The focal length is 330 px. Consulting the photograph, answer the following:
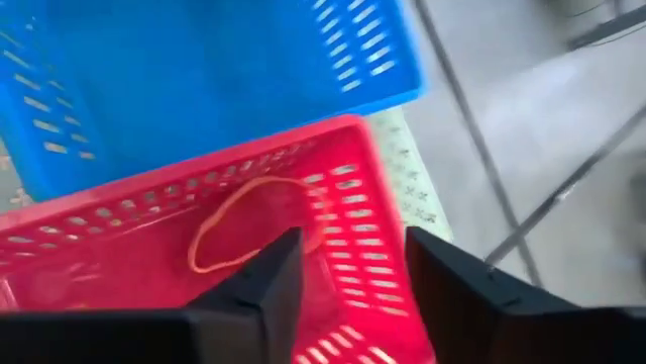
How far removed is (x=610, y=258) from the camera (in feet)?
7.374

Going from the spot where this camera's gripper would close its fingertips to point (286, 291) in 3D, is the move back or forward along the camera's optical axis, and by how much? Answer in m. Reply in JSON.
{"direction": "back", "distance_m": 0.033}

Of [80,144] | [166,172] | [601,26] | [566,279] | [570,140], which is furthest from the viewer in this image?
[601,26]

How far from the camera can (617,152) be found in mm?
2449

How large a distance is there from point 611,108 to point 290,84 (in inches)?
127.63

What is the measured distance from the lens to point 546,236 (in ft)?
6.414

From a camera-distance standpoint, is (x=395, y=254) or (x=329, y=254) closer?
(x=395, y=254)

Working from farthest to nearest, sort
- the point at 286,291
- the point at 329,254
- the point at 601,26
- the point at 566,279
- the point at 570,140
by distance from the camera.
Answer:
the point at 601,26
the point at 570,140
the point at 566,279
the point at 329,254
the point at 286,291

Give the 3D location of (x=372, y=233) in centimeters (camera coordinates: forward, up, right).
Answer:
(14.5, -2.3, 1.9)

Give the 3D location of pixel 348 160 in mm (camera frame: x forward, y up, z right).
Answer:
(142, 9, 8)

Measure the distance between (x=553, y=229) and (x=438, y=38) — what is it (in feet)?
4.442

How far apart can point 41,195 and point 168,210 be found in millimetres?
60

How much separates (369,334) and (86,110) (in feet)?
0.548

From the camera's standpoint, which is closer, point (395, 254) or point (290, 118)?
point (395, 254)

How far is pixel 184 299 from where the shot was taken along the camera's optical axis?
150 mm

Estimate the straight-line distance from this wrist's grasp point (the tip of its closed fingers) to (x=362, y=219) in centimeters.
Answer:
3.9

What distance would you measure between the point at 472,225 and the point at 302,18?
5.610 feet

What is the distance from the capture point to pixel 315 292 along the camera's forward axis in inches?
6.81

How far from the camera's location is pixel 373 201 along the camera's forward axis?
0.139 m

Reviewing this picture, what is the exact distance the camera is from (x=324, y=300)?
175 millimetres

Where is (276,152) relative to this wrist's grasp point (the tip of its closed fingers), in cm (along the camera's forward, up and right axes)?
(1.3, 2.9, -3.1)

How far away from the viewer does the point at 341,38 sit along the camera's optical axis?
0.595 feet

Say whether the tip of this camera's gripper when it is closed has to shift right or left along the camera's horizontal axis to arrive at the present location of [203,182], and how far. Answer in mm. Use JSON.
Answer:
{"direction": "left", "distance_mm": 58}

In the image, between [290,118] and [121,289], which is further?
[290,118]

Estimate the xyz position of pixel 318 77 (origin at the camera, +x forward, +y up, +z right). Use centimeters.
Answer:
(19.1, 6.1, -0.7)

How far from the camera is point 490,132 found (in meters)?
1.837

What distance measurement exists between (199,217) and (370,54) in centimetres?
11.9
